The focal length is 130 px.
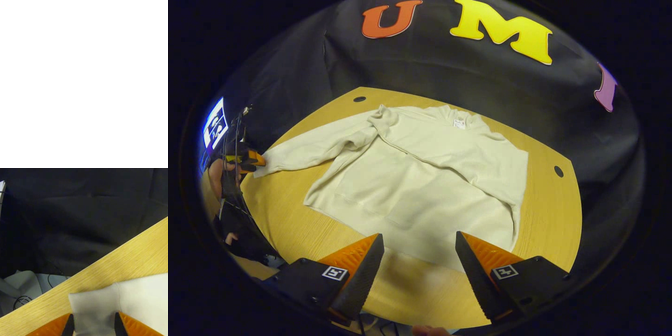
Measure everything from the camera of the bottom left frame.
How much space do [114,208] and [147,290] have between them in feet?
1.92

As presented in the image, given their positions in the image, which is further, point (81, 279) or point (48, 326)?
point (81, 279)

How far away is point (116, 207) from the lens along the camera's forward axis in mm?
631

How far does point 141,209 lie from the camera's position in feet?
2.11

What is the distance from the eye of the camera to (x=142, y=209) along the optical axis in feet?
2.10

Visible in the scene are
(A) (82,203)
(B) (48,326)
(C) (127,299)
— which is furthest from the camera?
(A) (82,203)

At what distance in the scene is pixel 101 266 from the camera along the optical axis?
18.4cm

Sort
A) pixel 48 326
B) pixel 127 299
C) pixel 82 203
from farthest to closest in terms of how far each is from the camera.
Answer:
pixel 82 203
pixel 127 299
pixel 48 326

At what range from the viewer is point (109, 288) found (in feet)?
0.52

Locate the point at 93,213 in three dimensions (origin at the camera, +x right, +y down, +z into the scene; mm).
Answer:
(45, -233, 653)

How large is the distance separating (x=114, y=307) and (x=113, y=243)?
2.342 ft

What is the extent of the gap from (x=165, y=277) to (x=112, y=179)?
545 millimetres

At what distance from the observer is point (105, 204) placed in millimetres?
614

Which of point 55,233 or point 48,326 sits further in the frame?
point 55,233

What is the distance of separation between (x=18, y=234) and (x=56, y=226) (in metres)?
0.24

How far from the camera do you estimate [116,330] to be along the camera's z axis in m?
0.11

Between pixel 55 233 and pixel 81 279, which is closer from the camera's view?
pixel 81 279

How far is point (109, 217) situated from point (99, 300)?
24.12 inches

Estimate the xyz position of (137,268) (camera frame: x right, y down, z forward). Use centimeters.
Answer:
(8.0, 2.7, 17.9)

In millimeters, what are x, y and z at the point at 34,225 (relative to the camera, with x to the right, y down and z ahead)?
(-281, -171, 680)

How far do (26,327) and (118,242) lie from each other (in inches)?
30.55

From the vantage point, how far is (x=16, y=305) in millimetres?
919

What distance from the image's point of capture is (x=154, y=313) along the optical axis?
13.3cm
